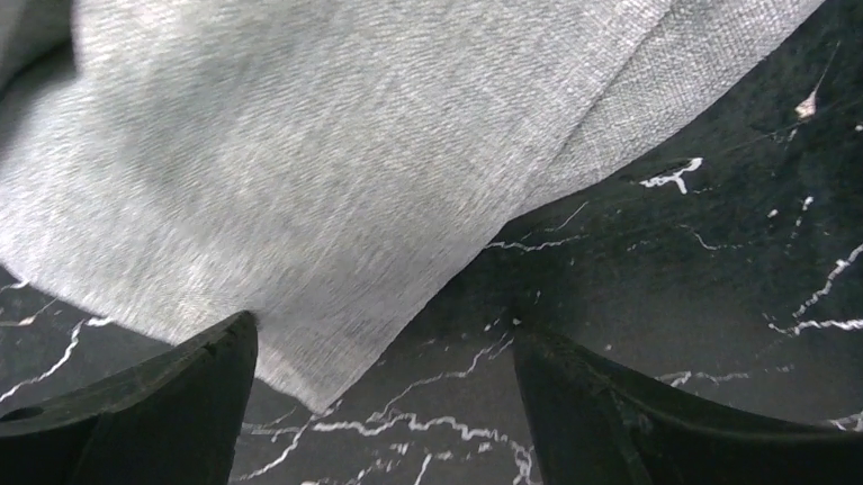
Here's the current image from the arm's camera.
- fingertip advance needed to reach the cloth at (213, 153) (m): 0.012
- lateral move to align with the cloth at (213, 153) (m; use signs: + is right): -0.040
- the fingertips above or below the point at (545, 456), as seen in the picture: above
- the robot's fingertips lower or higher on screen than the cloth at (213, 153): lower
